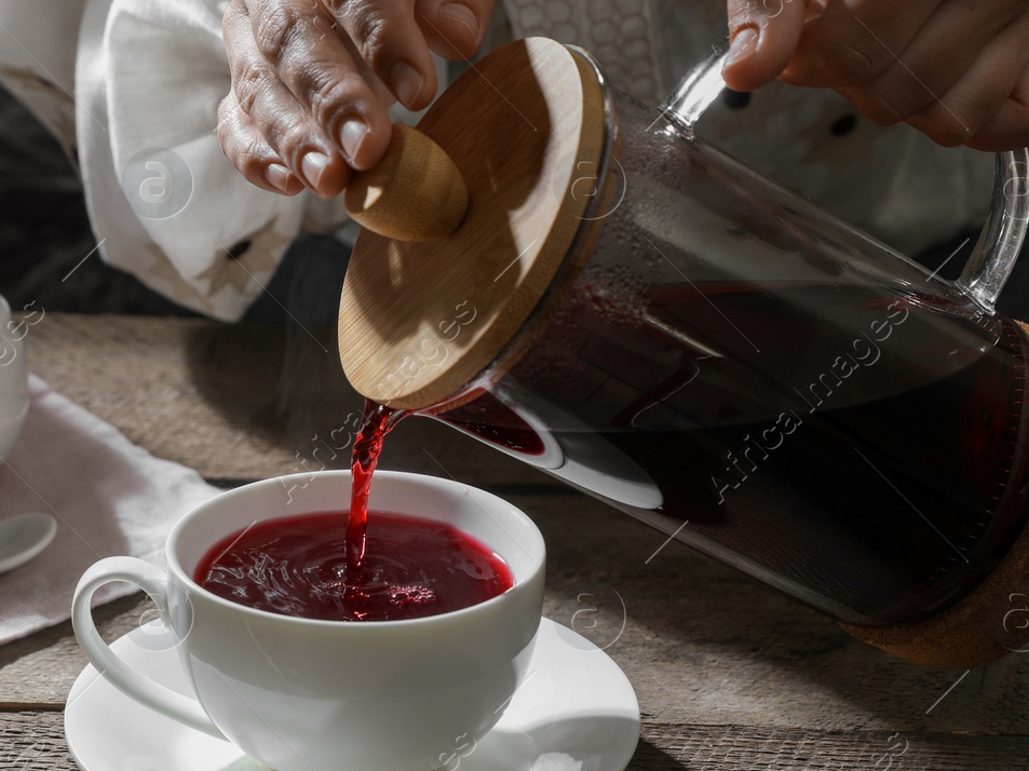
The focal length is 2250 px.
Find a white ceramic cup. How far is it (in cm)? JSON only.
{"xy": [333, 665], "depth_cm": 53.5}
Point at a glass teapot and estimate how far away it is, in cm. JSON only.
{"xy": [733, 356], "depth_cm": 53.8}
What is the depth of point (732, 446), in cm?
54.7
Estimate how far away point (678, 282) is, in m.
0.529
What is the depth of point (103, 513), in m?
0.729
